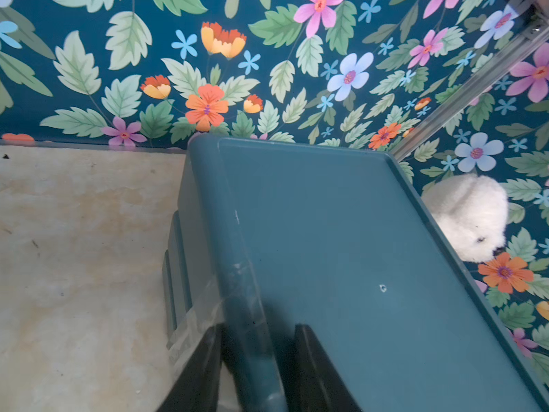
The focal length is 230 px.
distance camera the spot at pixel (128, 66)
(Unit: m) Close to 0.293m.
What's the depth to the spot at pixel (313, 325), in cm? Roughly 10.2cm from the viewpoint.
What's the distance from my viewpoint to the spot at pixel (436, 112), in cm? Roughly 63.2cm from the viewpoint.
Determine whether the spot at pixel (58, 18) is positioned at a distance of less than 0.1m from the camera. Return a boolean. False
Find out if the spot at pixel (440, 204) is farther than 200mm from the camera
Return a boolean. True
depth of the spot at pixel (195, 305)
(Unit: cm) 12.4cm or so.
